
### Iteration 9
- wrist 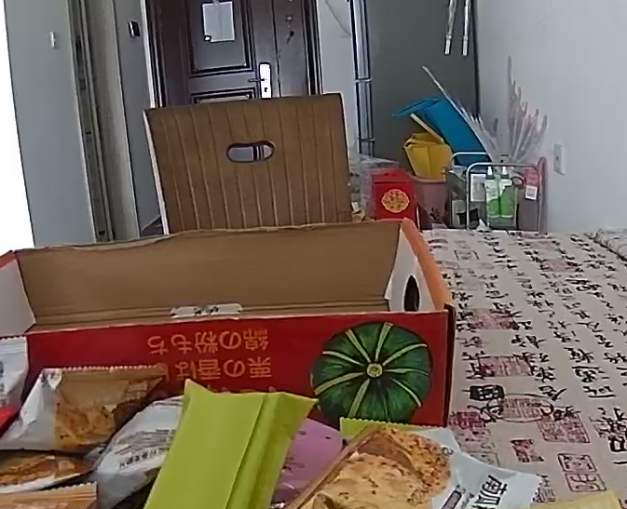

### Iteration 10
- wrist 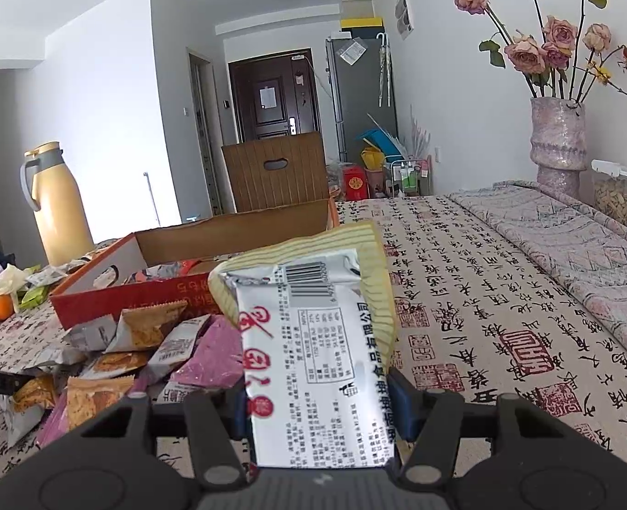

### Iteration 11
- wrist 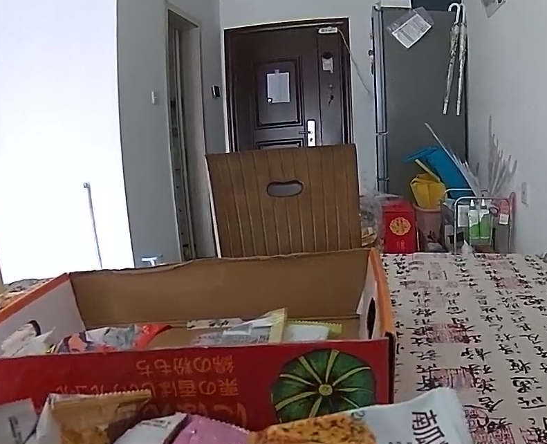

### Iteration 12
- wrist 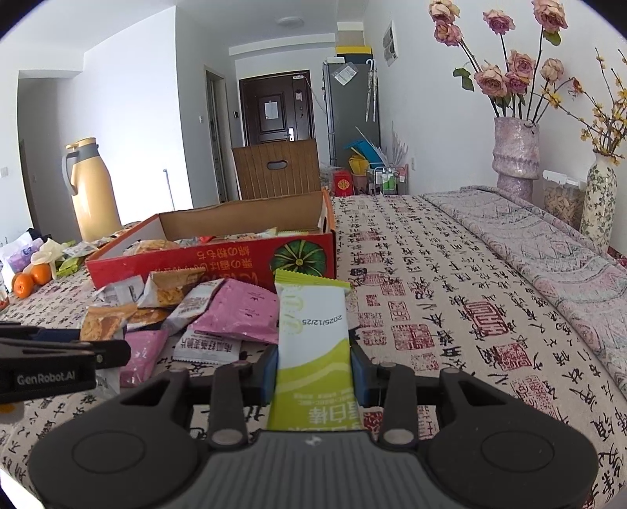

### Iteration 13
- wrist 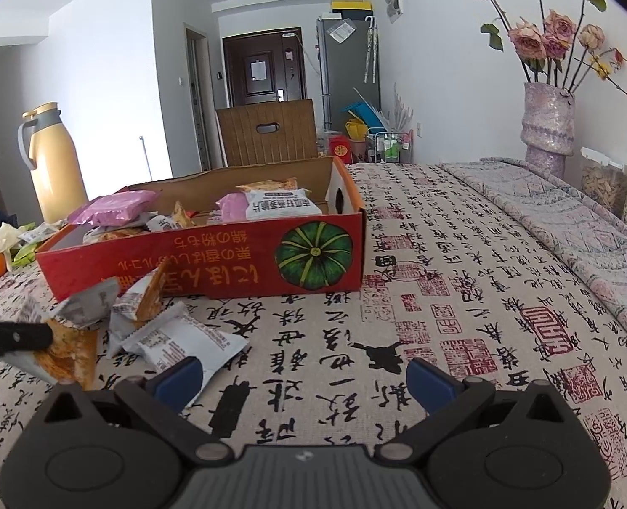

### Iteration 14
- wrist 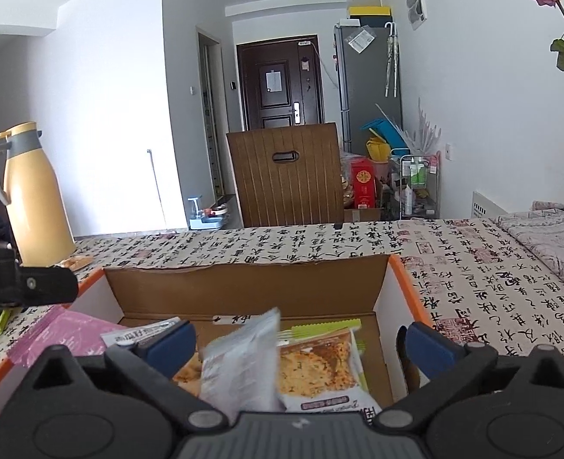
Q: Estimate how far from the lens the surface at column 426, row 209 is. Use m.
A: 1.9 m
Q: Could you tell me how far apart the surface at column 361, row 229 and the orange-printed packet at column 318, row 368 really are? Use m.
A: 0.4 m
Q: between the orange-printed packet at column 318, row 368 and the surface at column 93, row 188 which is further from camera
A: The surface at column 93, row 188
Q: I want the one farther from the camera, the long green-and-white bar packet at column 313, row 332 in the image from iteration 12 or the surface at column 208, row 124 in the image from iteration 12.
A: The surface at column 208, row 124 in the image from iteration 12
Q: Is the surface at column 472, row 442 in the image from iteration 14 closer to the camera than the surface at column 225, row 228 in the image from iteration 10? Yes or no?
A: Yes
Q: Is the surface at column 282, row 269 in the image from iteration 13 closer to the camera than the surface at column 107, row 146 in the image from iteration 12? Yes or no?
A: Yes
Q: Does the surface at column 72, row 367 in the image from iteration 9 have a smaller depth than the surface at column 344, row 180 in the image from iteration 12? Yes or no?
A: Yes
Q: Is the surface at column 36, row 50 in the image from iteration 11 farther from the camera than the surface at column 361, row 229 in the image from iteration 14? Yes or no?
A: Yes
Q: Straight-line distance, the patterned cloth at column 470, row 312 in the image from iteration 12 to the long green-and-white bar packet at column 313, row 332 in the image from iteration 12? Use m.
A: 0.2 m
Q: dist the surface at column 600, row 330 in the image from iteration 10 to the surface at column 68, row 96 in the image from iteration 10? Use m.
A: 3.8 m
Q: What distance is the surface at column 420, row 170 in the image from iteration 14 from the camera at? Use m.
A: 1.7 m
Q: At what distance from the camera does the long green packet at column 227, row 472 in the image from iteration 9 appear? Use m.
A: 0.2 m
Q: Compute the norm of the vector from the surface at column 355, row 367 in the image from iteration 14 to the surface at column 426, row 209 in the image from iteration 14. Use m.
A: 1.9 m
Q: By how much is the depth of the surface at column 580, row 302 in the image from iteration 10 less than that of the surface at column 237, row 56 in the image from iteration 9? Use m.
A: 4.6 m
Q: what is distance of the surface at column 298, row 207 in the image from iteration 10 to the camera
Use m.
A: 0.5 m
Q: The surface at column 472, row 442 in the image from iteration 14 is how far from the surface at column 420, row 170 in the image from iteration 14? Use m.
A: 1.9 m
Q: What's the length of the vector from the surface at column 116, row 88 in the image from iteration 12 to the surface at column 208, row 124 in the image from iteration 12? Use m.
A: 1.3 m
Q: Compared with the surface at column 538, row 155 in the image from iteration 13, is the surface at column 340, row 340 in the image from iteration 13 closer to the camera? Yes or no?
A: Yes
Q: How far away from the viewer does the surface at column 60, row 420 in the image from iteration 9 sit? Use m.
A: 0.3 m
